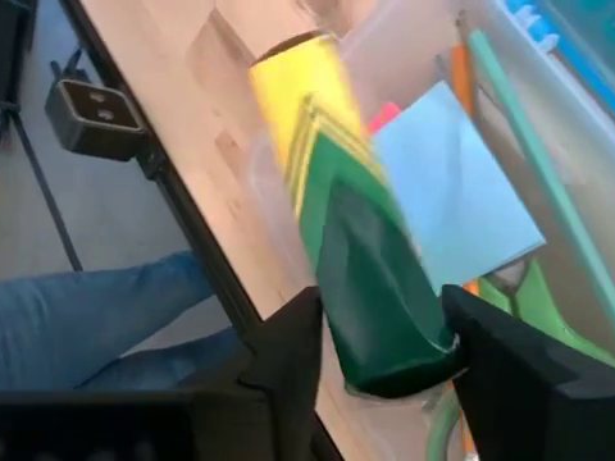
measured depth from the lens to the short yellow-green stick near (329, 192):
0.09 meters.
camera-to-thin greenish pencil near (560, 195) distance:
0.15 meters.
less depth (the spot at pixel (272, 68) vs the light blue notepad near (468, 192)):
The spot at pixel (272, 68).
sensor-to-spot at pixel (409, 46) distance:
0.19 meters.
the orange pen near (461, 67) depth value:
0.17 meters.
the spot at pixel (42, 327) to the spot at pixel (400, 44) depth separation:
0.39 meters.
